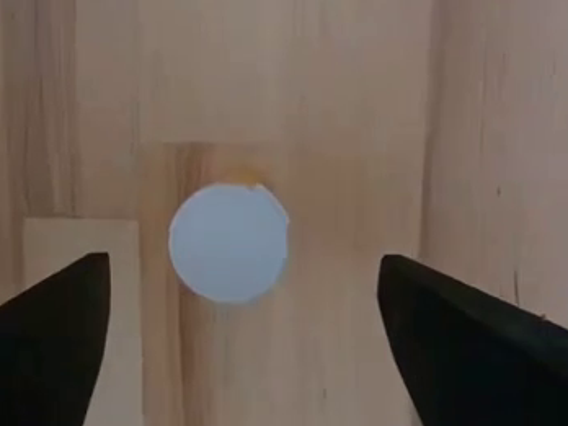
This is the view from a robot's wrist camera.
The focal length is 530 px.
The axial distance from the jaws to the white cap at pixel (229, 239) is 1.3 centimeters.
